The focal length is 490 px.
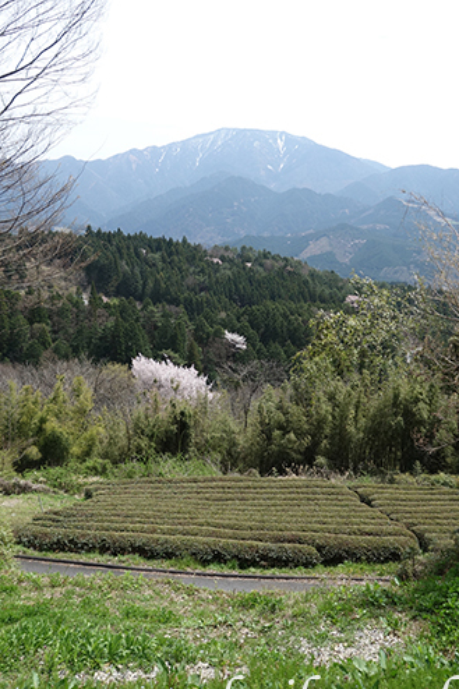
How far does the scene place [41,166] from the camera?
486cm

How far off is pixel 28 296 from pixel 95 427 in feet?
51.3

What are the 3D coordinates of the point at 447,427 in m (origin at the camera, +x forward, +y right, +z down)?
(15.04, 6.52, 2.48)

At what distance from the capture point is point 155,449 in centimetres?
1835

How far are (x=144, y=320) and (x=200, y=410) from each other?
101ft

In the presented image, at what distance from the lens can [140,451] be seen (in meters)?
18.4

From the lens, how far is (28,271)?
480cm

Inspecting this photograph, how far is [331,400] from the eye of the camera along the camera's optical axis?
54.8 feet

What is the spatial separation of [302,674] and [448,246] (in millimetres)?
6242

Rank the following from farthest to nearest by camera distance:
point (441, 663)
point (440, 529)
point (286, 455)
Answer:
point (286, 455) > point (440, 529) > point (441, 663)

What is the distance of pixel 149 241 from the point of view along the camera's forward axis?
68967 millimetres

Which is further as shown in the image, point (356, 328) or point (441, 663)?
point (356, 328)

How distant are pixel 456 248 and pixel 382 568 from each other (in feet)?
17.4

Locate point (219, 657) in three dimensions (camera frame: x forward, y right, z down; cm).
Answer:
(440, -9, 272)

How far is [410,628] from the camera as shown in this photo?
4.95 meters

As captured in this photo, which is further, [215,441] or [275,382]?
[275,382]

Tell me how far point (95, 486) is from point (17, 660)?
422 inches

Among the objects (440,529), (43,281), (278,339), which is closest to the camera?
(43,281)

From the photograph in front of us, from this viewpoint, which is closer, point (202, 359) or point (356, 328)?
point (356, 328)

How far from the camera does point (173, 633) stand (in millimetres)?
5200

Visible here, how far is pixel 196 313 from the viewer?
177ft

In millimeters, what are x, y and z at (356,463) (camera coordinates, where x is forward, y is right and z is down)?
(16142, 4081, 3828)

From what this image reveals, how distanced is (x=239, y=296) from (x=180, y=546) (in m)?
51.3
